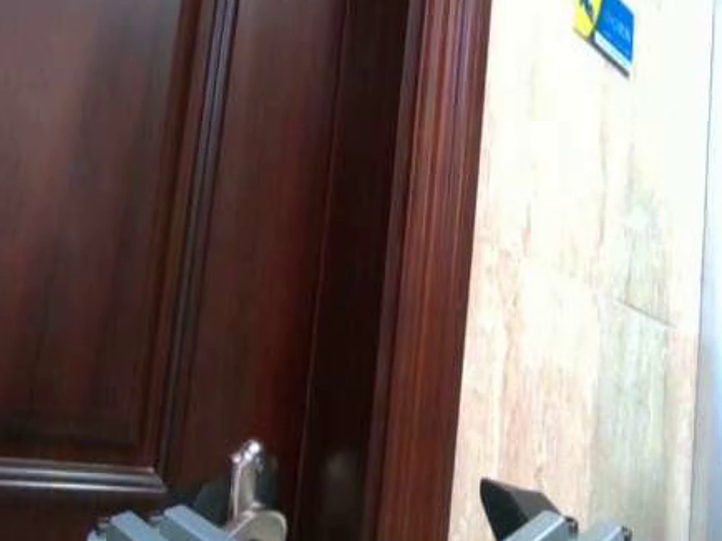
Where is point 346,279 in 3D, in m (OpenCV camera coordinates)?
(-0.013, 0.006, 0.474)

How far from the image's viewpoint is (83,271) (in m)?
0.381

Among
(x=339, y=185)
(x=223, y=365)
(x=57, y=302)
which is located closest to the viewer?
(x=57, y=302)

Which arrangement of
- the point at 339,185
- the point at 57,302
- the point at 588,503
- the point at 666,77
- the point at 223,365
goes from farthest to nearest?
the point at 666,77
the point at 588,503
the point at 339,185
the point at 223,365
the point at 57,302

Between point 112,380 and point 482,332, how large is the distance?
12.28 inches

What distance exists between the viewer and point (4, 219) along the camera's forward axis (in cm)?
35.2

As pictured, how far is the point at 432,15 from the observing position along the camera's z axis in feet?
1.519

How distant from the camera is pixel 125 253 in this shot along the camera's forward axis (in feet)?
1.311

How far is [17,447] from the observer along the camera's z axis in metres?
0.347

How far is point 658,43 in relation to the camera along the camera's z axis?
714mm

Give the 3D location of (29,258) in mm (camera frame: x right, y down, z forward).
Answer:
(-230, -7, 360)

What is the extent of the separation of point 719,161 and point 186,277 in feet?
2.434

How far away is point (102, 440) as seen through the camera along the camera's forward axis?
381 mm

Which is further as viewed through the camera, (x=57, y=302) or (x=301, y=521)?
(x=301, y=521)

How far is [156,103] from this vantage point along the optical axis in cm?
42.0

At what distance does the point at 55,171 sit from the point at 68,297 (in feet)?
0.222

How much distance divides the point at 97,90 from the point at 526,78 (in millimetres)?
392

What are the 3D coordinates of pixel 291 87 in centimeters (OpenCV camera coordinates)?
(-6.4, -12.5, 49.6)

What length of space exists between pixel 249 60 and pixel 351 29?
11.0cm

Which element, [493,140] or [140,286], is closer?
[140,286]

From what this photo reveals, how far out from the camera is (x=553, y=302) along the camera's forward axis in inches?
21.90

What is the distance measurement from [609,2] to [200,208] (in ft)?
1.653

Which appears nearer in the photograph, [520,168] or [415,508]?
[415,508]
